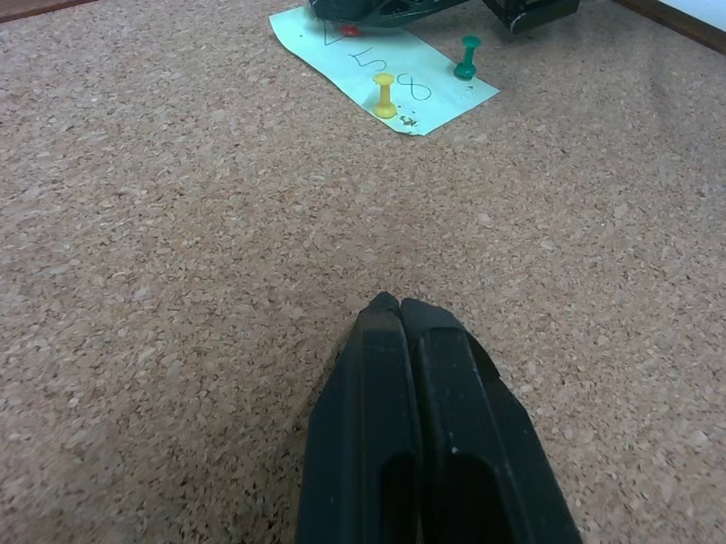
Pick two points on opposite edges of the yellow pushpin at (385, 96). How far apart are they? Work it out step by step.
Physical size: about 1.4 cm
Edge pixels: (385, 73), (385, 118)
Apparent size = 118 - 73 = 45 px
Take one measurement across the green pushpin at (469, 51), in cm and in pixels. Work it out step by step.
Physical size: about 1.5 cm
Edge pixels: (462, 79), (474, 36)
Apparent size = sqrt((474 - 462)^2 + (79 - 36)^2) = 45 px
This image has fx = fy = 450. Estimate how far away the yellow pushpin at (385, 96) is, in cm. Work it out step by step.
Distance = focal length * physical size / apparent size = 450 * 1.4 / 45 = 14.0 cm
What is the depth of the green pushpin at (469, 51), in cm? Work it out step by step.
Distance = focal length * physical size / apparent size = 450 * 1.5 / 45 = 15.0 cm
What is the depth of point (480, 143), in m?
0.147
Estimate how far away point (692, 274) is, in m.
0.127
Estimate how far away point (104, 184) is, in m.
0.117
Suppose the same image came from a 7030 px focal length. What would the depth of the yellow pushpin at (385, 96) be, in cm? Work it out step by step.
Distance = focal length * physical size / apparent size = 7030 * 1.4 / 45 = 218.7 cm
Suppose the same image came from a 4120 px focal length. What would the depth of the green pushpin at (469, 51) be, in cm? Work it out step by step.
Distance = focal length * physical size / apparent size = 4120 * 1.5 / 45 = 137.3 cm
